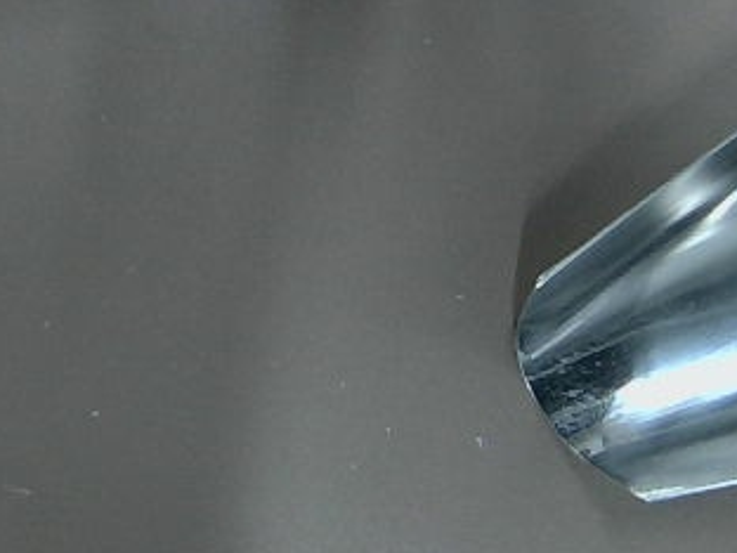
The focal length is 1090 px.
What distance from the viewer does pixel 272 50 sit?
32.6 cm

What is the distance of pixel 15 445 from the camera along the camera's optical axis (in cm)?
32.5

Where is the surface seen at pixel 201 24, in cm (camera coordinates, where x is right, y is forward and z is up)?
(-5.0, 32.4, 7.6)

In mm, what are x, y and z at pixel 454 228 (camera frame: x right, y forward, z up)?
(26, 334, 15)

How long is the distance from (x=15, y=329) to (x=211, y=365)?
60mm

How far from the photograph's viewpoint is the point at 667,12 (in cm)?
33.5

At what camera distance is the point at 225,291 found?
32.9cm

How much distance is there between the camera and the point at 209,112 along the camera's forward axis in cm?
32.5

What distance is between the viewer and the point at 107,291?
1.066 feet

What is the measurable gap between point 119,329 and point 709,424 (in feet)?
0.563

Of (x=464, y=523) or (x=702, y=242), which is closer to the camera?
(x=702, y=242)

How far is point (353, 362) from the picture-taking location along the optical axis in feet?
1.095

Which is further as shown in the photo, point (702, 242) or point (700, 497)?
point (700, 497)

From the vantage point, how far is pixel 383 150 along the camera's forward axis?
1.085ft

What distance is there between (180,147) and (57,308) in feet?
0.200

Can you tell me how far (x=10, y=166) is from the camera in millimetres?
320

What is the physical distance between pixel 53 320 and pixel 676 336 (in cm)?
18.1

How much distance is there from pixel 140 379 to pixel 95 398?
0.015 metres

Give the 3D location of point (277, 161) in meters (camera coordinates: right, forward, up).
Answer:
(-0.027, 0.328, 0.035)

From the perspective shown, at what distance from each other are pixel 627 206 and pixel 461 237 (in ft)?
0.165
